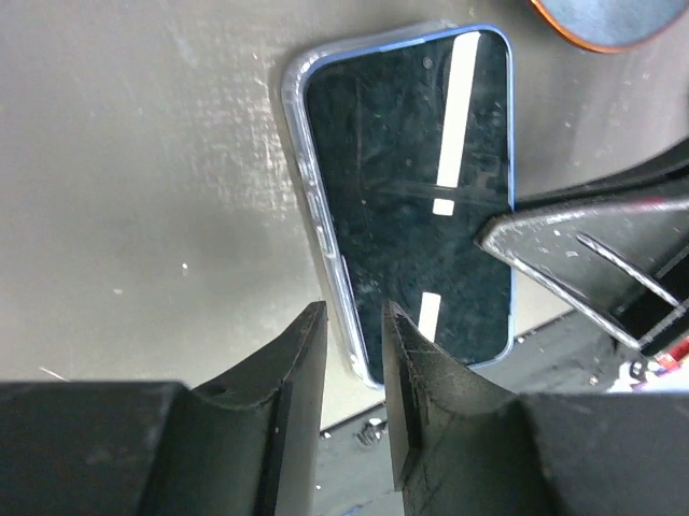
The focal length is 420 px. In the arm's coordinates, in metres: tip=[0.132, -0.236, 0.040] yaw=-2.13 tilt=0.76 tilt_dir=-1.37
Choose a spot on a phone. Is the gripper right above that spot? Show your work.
Phone: pixel (401, 113)
Spot straight below the gripper: (313, 284)
Error right in the picture ≈ 0.026 m
Error up in the picture ≈ 0.067 m
Picture right, in the arm's axes = (cos(yaw), sin(yaw)) = (cos(-2.13), sin(-2.13)) = (-0.531, -0.848)
Picture up, in the arm's axes = (-sin(yaw), cos(yaw)) = (0.848, -0.531)
Move = error right × picture right + error up × picture up = 0.026 × (-0.531, -0.848) + 0.067 × (0.848, -0.531) = (0.043, -0.058) m
Goal = tip + move = (0.132, -0.236) + (0.043, -0.058) = (0.175, -0.294) m
Length of the move = √(0.043² + (-0.058)²) = 0.072 m
Lined up (within 0.02 m)? 0.072 ≥ 0.02, so no
